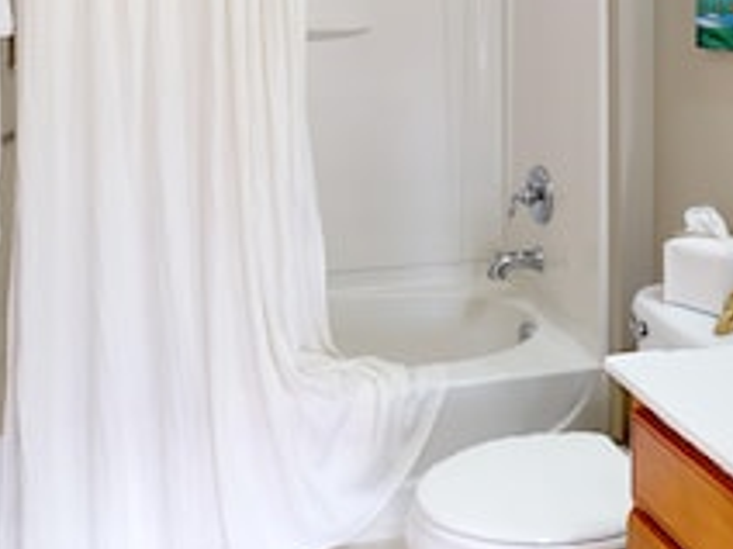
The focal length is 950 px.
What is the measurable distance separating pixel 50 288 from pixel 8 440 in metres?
0.36

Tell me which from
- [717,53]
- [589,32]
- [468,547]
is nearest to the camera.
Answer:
[468,547]

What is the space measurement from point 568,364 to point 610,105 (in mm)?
695

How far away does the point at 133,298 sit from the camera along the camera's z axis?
2.21 m

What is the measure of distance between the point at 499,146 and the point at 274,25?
1.27 m

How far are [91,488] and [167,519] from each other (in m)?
0.19

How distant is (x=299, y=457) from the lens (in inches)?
92.3

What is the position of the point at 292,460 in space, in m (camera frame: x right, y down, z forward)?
(-0.17, 0.44, 2.33)

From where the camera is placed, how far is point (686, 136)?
2.22 meters

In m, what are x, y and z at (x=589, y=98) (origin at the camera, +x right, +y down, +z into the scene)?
(0.60, -0.48, 2.49)

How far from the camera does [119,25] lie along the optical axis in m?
2.12

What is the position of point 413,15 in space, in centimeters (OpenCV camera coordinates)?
(17, -89, 318)

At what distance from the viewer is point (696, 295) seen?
1.96 metres

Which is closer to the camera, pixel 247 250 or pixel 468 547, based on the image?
pixel 468 547

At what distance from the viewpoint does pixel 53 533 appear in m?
2.25

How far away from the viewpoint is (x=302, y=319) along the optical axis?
2363 mm

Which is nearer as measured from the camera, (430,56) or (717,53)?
(717,53)

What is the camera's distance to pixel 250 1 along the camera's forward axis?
216 cm

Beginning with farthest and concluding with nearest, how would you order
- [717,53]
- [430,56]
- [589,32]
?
[430,56] > [589,32] > [717,53]

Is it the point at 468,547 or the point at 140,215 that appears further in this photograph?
the point at 140,215

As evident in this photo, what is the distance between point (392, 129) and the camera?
10.6 ft

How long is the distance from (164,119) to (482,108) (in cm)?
141

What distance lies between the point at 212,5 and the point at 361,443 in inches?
43.5
